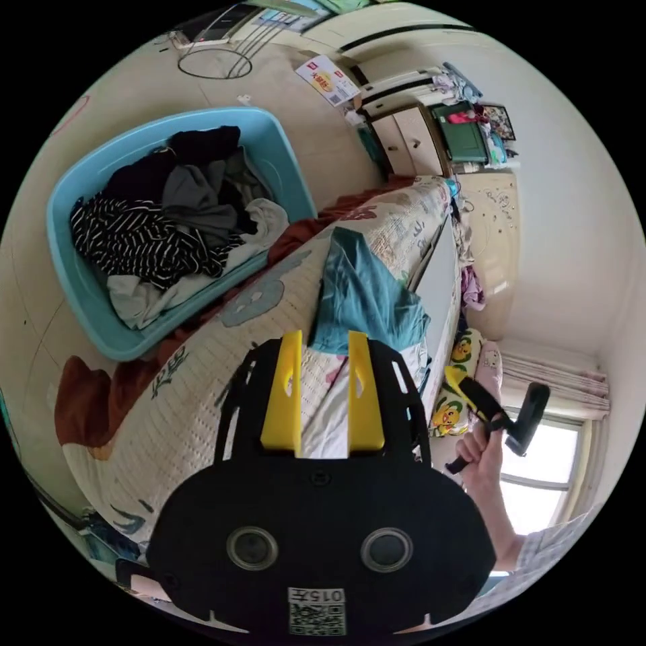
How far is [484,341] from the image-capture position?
1460mm

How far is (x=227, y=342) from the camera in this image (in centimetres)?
17.8

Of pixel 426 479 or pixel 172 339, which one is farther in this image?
pixel 172 339

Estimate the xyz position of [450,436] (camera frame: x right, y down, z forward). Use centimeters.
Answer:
(128.6, 109.1, 149.0)

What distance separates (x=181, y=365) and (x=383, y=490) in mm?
213

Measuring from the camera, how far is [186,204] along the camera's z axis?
26.1cm

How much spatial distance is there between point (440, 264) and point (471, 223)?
1.258 m

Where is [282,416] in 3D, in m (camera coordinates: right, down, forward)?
(-0.017, 0.035, 0.069)

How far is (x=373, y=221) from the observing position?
33.7 centimetres

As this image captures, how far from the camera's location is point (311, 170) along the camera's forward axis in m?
0.683

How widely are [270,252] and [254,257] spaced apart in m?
0.078

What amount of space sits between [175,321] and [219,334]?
16.1 centimetres

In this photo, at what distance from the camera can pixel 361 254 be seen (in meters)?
0.272

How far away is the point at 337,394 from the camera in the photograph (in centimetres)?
25.2

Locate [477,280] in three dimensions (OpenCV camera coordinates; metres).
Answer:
(1.553, -0.493, 1.510)

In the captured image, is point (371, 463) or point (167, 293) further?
point (167, 293)

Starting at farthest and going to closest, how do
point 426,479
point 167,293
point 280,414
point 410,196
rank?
point 410,196, point 167,293, point 280,414, point 426,479

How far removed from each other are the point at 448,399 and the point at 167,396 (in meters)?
1.661

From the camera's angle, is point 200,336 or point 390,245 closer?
point 200,336

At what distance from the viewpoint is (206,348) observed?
0.176 meters

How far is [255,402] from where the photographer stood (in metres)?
0.074

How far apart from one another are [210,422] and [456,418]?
62.68 inches

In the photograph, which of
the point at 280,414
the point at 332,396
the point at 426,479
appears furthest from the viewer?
the point at 332,396
